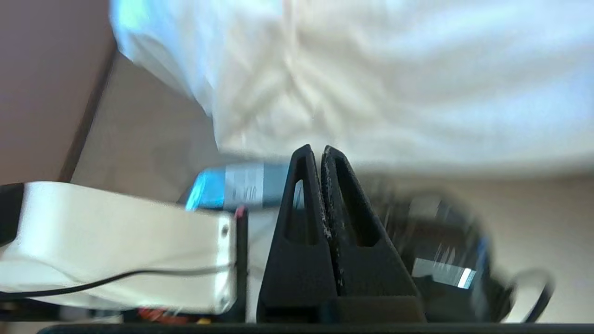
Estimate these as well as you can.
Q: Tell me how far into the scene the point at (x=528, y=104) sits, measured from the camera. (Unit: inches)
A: 13.7
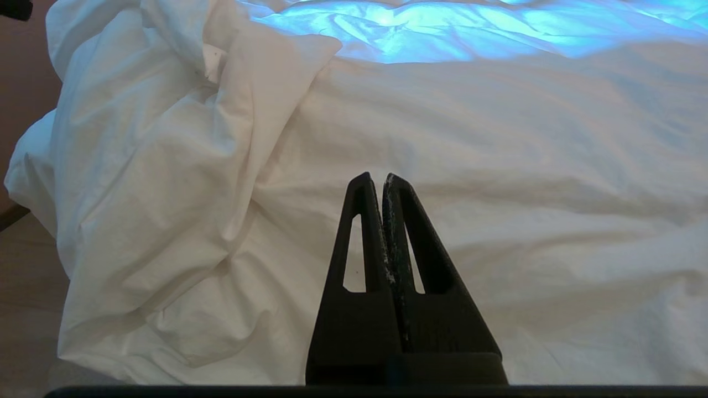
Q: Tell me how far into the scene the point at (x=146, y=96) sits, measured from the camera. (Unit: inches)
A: 12.6
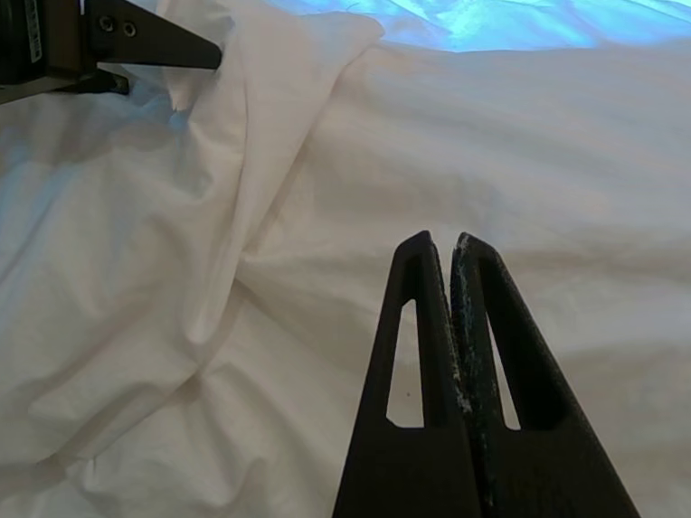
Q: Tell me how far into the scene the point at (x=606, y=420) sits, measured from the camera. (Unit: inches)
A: 10.9
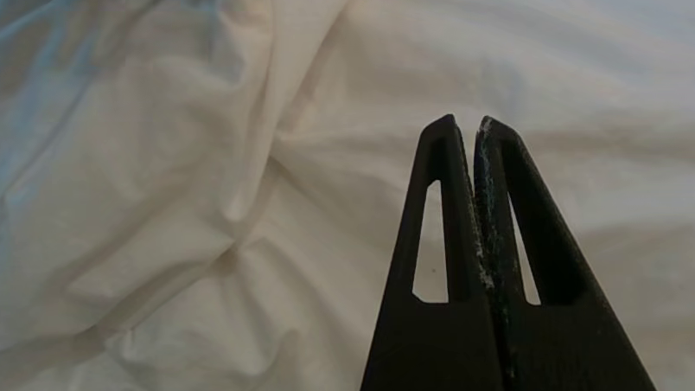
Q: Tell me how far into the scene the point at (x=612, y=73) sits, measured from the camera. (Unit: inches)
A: 12.8
